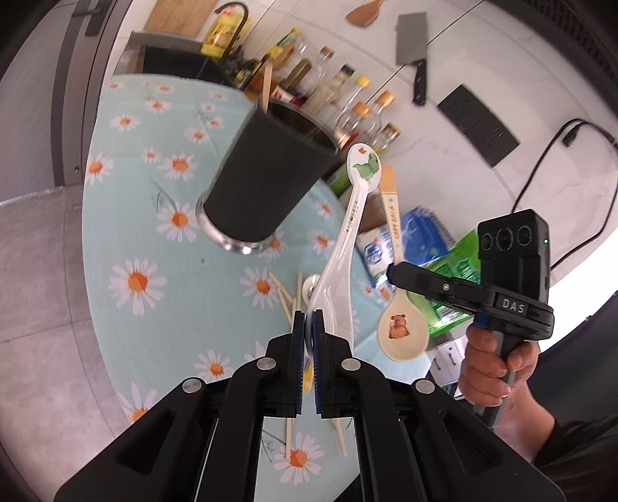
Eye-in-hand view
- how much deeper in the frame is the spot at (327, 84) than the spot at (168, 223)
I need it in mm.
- My estimate is 223 millimeters.
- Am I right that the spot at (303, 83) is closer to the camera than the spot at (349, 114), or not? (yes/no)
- no
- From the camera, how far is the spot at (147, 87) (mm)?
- 342 millimeters.
